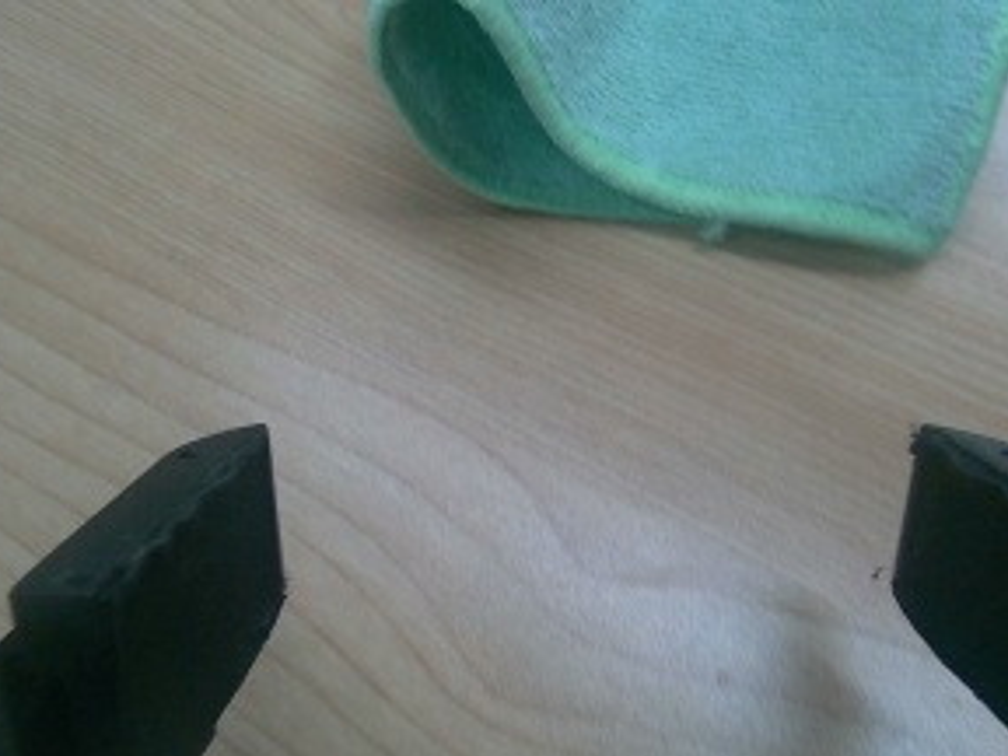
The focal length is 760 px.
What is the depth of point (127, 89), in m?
0.205
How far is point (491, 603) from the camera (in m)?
0.129
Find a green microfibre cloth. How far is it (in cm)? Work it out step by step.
Pixel: (785, 113)
Endpoints: (414, 127), (988, 127)
Span in the image = 988 - 414 = 574 px
Physical span: about 11.2 cm
Distance = focal length * physical span / span in the image = 760 * 11.2 / 574 = 14.8 cm
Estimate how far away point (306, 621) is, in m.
0.130
